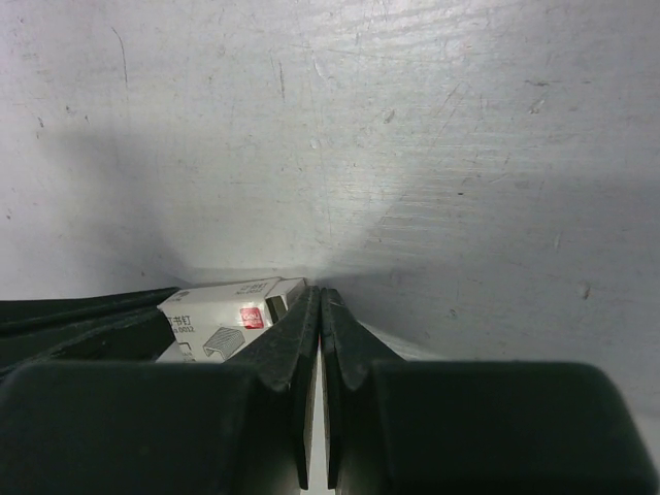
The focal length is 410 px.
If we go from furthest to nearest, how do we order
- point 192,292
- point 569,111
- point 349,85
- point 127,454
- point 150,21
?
point 192,292
point 150,21
point 349,85
point 569,111
point 127,454

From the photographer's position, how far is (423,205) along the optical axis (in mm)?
119

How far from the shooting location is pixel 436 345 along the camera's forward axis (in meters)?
0.138

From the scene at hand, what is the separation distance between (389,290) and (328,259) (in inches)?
0.93

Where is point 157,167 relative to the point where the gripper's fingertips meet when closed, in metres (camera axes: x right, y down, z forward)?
(-0.066, -0.050, 0.014)

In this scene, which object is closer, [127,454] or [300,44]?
[127,454]

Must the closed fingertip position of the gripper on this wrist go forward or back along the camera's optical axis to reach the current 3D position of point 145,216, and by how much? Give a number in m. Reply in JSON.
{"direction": "forward", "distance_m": 0.029}

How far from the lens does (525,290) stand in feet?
0.381

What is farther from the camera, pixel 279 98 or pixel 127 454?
pixel 279 98

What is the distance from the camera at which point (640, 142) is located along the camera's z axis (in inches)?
3.55

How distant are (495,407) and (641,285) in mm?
97

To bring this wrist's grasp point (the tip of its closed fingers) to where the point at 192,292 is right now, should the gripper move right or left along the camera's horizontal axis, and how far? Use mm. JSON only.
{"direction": "left", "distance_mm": 54}

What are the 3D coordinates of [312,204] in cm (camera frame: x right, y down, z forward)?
(-0.5, -1.4, 13.7)

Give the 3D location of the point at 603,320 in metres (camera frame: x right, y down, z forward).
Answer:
(0.075, 0.020, 0.110)

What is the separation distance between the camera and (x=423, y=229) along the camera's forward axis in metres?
0.123

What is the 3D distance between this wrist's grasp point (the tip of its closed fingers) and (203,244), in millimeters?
56

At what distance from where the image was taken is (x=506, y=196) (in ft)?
0.354

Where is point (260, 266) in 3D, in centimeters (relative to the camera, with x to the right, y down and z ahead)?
(-2.6, 0.8, 16.0)

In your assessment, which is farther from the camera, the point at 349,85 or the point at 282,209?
the point at 282,209

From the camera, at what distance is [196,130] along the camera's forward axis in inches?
5.74

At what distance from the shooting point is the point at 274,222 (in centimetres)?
14.7

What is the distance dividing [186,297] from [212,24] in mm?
103

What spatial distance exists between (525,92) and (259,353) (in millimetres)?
86

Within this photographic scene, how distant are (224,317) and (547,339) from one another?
110 millimetres

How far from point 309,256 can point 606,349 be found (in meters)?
0.095

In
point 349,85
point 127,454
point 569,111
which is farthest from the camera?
point 349,85

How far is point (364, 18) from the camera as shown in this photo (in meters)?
0.105
